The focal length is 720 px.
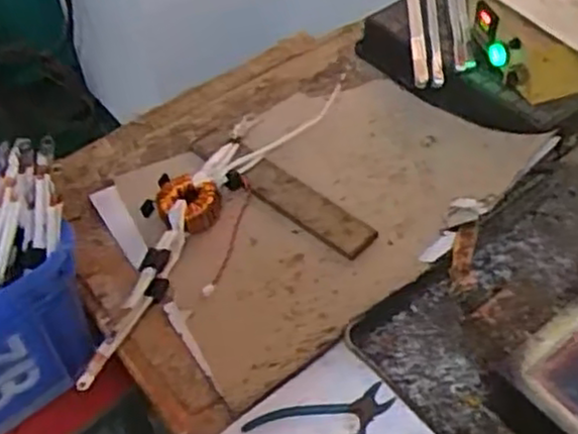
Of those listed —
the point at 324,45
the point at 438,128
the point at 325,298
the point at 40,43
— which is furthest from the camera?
the point at 40,43

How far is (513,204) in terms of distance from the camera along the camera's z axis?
90.6 centimetres

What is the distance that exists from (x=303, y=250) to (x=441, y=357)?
0.752ft

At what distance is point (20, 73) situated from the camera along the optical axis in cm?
209.1

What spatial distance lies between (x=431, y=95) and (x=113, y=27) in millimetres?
1025

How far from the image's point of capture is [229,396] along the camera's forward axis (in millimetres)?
769

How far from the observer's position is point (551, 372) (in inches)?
25.65

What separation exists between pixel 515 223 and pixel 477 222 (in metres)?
0.074

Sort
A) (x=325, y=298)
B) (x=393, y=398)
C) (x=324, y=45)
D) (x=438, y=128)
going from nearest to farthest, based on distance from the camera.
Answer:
(x=393, y=398), (x=325, y=298), (x=438, y=128), (x=324, y=45)

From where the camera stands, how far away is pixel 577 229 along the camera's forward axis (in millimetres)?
874

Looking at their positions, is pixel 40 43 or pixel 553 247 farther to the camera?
pixel 40 43

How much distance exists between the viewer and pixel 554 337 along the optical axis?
2.230 feet

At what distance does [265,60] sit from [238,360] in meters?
0.522

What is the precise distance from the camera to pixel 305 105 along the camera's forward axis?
1.075 m

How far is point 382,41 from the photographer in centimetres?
110.4

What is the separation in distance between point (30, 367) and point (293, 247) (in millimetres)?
336

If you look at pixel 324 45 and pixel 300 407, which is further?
pixel 324 45

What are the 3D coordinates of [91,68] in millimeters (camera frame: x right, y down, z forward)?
(-561, -422, 2054)

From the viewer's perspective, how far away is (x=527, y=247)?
86.1 centimetres

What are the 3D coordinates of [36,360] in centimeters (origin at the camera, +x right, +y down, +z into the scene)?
(-27.2, 15.5, 78.2)

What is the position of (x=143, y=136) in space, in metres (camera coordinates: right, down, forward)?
(-0.209, -0.116, 1.042)

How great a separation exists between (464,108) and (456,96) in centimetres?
2.1

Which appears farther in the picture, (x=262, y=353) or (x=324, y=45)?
(x=324, y=45)
